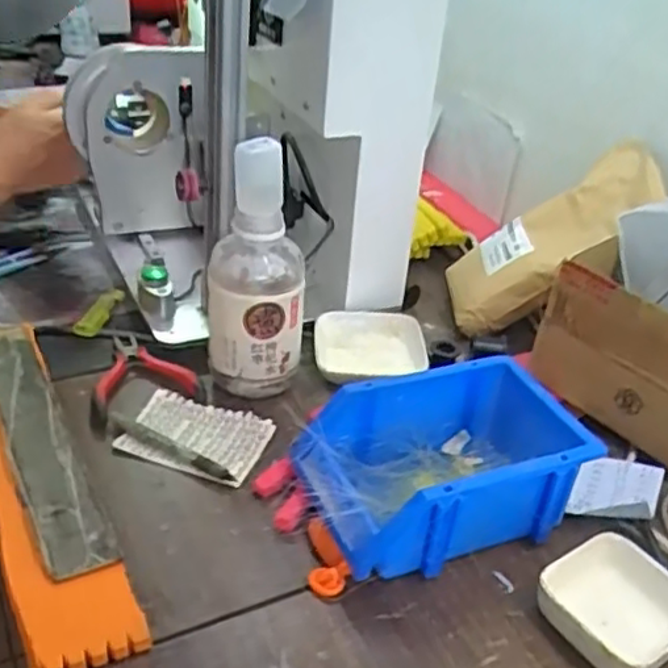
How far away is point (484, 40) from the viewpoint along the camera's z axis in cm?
91.4

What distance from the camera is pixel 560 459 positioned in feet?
1.62

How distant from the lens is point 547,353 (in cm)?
65.6

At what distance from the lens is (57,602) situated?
45.3cm

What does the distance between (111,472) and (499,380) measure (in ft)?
0.97

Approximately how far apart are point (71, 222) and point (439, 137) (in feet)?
1.61

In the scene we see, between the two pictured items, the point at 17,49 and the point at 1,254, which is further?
the point at 17,49

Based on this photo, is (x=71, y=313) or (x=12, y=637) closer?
(x=71, y=313)

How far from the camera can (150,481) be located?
0.56m

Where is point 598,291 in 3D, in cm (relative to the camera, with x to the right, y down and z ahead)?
(21.0, -3.4, 60.3)

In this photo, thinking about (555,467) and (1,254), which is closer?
(555,467)

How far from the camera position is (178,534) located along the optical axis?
52.5cm

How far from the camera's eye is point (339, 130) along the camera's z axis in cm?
65.6

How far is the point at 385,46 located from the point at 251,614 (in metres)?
0.43

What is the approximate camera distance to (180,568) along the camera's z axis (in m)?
0.50

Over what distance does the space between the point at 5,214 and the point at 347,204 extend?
0.43m

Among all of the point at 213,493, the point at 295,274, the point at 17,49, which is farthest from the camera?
the point at 17,49

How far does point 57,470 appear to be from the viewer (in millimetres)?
539

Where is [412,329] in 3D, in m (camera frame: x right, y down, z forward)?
(0.076, -0.004, 0.743)

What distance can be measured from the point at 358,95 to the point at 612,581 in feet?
1.37

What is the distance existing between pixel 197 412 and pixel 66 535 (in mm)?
166

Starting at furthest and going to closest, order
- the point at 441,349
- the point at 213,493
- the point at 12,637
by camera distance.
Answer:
the point at 12,637 > the point at 441,349 > the point at 213,493

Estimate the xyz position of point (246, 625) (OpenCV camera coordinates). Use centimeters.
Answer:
(-5.3, 17.6, 46.4)
